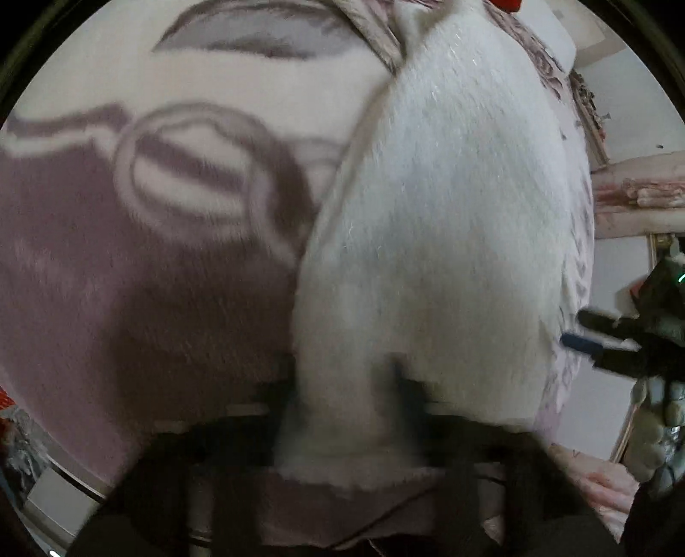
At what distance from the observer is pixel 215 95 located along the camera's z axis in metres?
0.10

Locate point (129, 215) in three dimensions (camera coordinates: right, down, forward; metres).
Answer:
(-0.103, -0.036, 0.092)

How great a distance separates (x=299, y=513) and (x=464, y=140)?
0.923 ft

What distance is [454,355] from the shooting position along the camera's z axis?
159 mm

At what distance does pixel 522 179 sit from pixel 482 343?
0.16m

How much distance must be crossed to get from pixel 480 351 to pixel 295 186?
0.17 metres

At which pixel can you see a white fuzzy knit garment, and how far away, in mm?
(450,223), 156 mm

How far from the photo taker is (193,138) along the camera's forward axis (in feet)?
0.33

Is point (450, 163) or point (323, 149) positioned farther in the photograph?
point (450, 163)

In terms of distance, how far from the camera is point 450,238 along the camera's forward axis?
15.6 centimetres

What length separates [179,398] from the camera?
103mm

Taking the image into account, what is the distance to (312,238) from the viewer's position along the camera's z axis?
128 mm

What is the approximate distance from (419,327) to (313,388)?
6.9cm

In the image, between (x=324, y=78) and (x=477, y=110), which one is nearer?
(x=324, y=78)

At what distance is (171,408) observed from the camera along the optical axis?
10.1 cm

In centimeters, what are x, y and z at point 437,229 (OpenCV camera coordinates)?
(5.7, -3.8, 15.2)

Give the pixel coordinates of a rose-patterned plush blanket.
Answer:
(107, 279)

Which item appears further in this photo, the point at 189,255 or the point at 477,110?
the point at 477,110

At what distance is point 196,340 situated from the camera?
0.355ft
